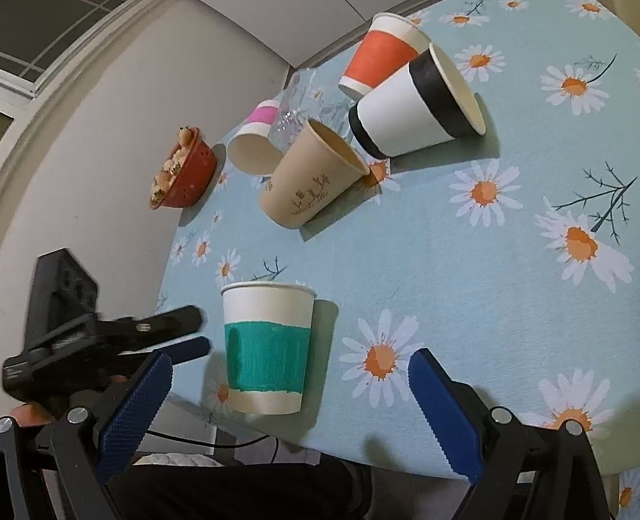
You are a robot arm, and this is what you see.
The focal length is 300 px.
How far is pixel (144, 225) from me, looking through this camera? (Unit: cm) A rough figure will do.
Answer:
Estimated at 77 cm.
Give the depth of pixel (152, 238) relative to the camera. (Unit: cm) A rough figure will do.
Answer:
Maybe 78 cm.
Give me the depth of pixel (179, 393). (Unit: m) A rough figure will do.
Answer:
0.35 m, roughly.
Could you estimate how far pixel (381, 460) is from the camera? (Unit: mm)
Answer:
Around 159 mm.
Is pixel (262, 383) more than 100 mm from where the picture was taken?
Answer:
Yep.
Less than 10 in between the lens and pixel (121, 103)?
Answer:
Nope.
